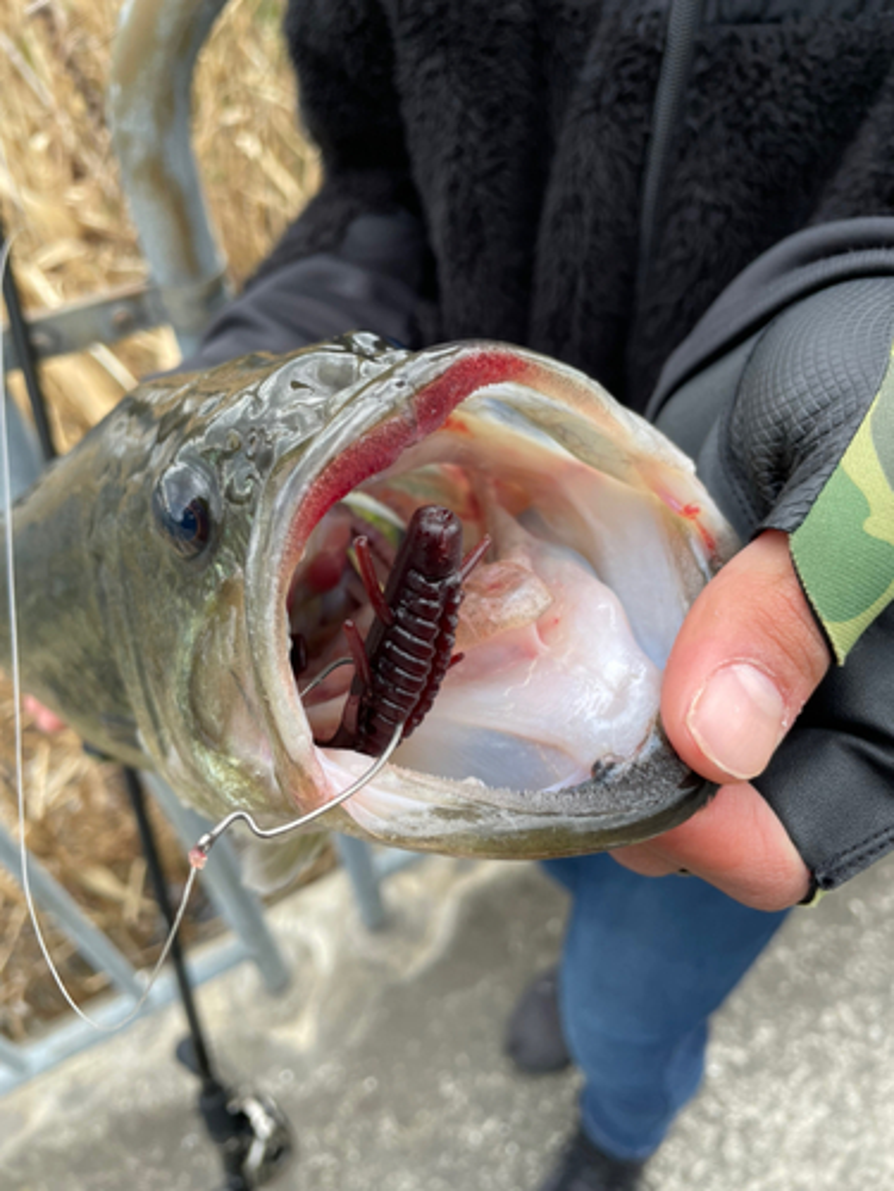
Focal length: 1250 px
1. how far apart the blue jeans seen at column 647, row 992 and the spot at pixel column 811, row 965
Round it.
approximately 0.7 m
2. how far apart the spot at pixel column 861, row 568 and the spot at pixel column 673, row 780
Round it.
approximately 0.2 m
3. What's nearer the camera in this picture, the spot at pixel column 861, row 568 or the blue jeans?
the spot at pixel column 861, row 568
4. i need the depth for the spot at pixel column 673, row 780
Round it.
approximately 0.9 m
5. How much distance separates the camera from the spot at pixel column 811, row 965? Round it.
approximately 2.3 m
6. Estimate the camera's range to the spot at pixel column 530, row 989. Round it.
approximately 2.3 m
